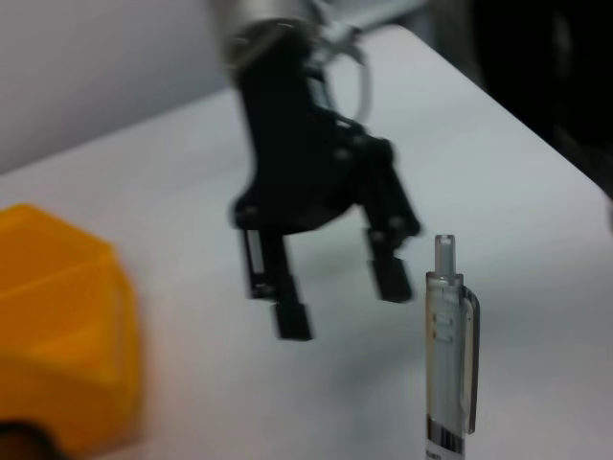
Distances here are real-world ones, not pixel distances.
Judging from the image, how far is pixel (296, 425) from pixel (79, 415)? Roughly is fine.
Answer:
13 cm
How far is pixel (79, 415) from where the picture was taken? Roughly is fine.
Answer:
36 cm
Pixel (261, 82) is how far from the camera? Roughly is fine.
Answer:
29 cm
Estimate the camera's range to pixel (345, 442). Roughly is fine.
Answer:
35 cm
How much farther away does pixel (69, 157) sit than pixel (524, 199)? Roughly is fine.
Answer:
27 cm
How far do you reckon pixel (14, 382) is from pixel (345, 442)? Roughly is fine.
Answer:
19 cm
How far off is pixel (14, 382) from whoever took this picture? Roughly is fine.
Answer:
33 cm
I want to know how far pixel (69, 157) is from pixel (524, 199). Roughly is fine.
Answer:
54 cm
